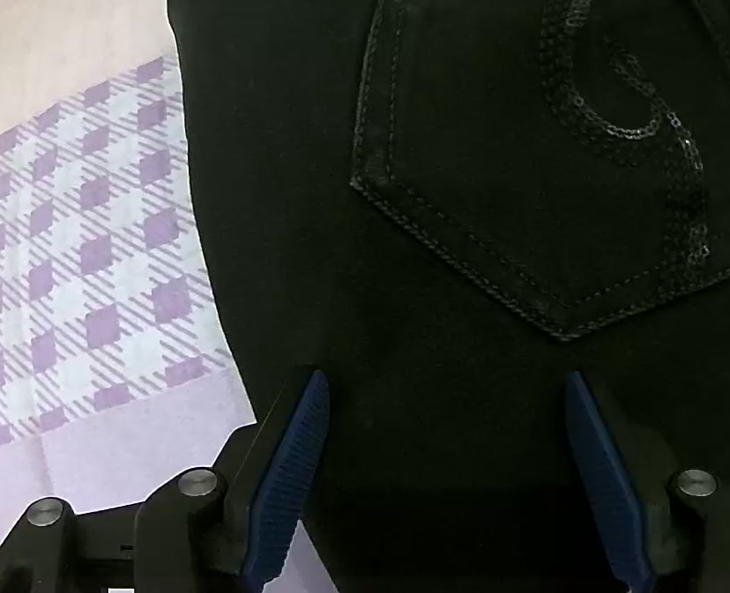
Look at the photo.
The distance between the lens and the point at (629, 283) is 11.5 cm.
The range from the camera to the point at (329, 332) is 12.3 cm.
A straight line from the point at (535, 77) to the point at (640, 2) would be 4.4 cm long.
